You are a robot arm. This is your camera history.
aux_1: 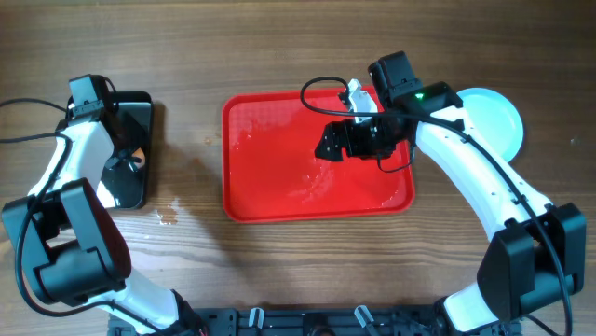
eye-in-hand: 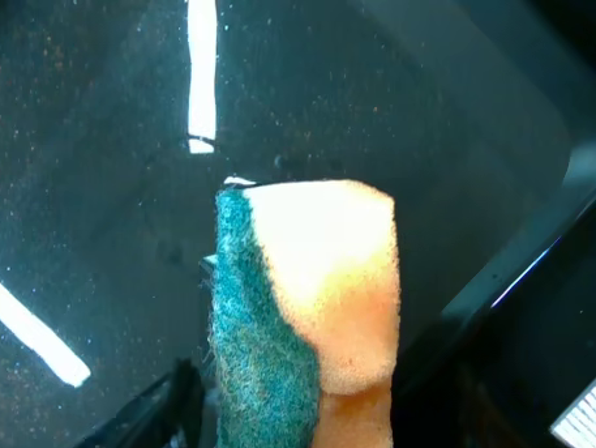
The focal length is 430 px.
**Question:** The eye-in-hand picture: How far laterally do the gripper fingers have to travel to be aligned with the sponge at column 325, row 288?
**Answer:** 1 millimeter right.

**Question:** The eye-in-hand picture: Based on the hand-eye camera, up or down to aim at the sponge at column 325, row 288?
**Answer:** Up.

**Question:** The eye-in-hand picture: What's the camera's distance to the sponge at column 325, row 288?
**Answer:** 81 millimeters.

